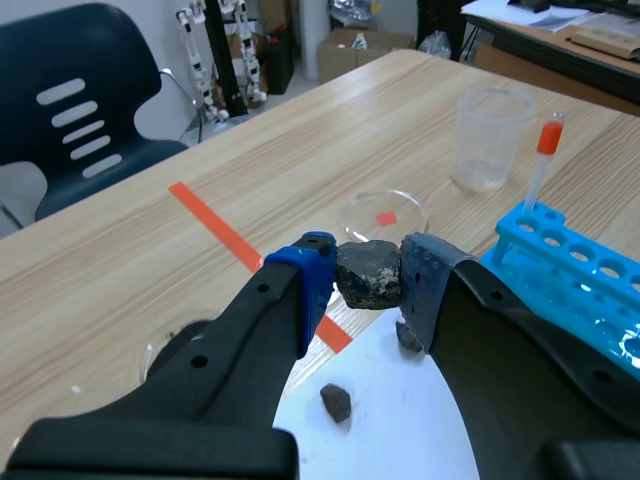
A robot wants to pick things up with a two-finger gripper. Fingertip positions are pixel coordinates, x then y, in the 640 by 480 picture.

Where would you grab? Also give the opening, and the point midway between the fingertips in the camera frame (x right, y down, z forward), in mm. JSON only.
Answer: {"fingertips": [[316, 422], [356, 386]], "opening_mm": 41, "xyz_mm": [10, 120, 300]}

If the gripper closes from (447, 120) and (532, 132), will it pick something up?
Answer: Yes

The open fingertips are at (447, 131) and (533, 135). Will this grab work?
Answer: Yes

